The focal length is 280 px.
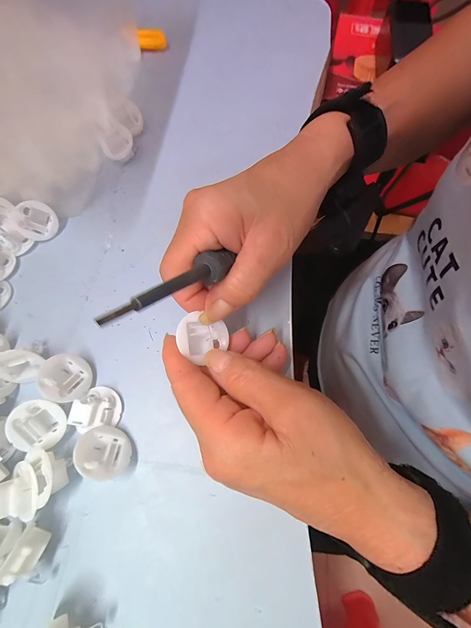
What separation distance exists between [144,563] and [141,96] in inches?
17.37

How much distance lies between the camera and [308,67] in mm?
342

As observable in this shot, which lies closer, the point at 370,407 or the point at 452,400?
the point at 452,400

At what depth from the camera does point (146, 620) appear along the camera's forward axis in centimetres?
15.4

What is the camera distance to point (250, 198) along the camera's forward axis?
0.150 meters

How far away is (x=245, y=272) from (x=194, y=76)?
12.92 inches

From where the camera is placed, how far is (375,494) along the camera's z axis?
118 mm

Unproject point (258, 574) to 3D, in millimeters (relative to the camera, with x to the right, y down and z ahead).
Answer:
(13, 148, 161)

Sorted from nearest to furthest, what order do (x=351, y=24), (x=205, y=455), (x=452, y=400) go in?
(x=205, y=455)
(x=452, y=400)
(x=351, y=24)

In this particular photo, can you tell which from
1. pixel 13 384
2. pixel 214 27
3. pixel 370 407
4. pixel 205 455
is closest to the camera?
pixel 205 455

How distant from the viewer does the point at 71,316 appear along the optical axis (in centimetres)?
23.0

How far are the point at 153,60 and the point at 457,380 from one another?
1.549ft

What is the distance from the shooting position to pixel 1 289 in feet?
0.784

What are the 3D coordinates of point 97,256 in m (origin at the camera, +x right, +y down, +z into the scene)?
(-0.121, -0.050, 0.251)

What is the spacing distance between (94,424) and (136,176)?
0.772 ft

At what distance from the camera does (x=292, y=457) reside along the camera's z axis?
120 millimetres

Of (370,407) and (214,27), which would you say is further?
(214,27)

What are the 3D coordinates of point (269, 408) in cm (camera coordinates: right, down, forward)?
(1.5, 4.3, 12.9)

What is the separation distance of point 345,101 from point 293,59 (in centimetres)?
25.1

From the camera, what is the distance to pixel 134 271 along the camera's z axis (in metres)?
0.246

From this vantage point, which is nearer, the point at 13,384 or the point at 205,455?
the point at 205,455

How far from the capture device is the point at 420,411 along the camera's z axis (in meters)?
0.197

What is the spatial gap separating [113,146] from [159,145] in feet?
0.155
